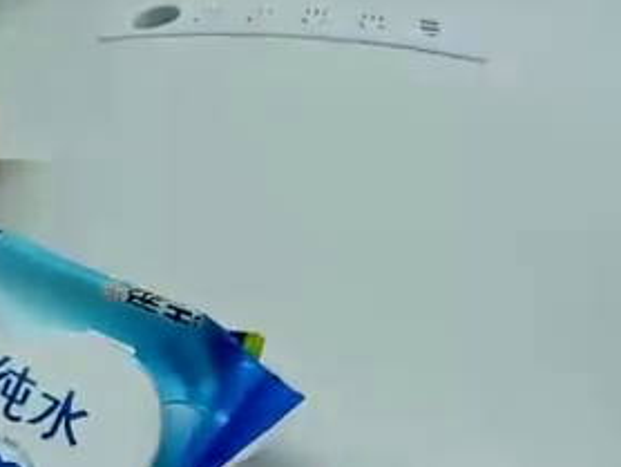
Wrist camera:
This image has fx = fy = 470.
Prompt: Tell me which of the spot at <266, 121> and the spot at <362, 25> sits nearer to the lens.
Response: the spot at <266, 121>

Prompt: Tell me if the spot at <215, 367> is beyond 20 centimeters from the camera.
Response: no

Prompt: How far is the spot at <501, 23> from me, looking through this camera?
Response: ~33.0 centimeters

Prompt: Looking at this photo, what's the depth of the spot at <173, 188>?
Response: ~21.8 centimeters

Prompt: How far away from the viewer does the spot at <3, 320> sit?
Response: ~11.0 centimeters

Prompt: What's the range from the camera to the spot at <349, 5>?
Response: ~34.0 centimeters

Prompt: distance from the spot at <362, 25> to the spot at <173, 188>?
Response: ~19.5 centimeters

